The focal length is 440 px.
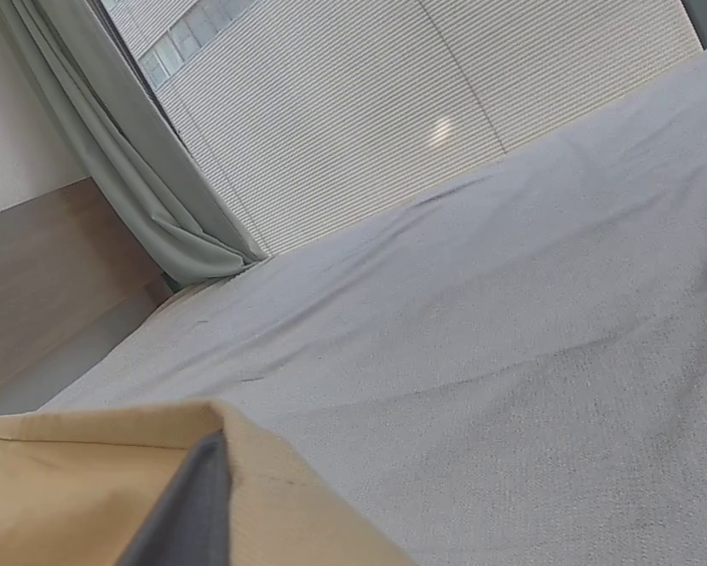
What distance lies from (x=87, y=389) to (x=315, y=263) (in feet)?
1.74

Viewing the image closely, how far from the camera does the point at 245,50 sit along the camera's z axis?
3.393 ft

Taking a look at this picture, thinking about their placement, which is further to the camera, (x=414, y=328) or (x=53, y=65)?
(x=53, y=65)

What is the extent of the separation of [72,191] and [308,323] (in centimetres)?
92.2

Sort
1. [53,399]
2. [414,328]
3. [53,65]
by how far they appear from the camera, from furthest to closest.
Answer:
[53,65] > [53,399] > [414,328]

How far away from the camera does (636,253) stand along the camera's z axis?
14.34 inches

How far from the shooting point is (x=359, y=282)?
0.67 m

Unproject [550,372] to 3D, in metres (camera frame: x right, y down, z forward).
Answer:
(0.138, 0.064, 0.309)

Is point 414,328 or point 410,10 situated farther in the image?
point 410,10

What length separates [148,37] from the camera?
3.507 feet

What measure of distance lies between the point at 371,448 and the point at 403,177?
84.9cm

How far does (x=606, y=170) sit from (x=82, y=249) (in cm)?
119.6

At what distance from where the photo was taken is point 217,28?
3.354ft

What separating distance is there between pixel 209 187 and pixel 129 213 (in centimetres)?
24.2

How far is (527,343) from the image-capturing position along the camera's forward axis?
0.35 meters

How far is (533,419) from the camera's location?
0.926 feet

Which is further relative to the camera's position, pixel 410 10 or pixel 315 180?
pixel 315 180

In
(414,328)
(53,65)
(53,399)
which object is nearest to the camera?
(414,328)

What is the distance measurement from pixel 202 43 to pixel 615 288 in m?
1.15

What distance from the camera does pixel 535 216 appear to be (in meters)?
0.55

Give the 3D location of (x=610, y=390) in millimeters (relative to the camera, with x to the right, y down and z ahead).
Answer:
(160, 69, 266)

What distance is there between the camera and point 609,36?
826mm

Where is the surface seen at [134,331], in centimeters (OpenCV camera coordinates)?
(-60.3, 15.2, 113.9)
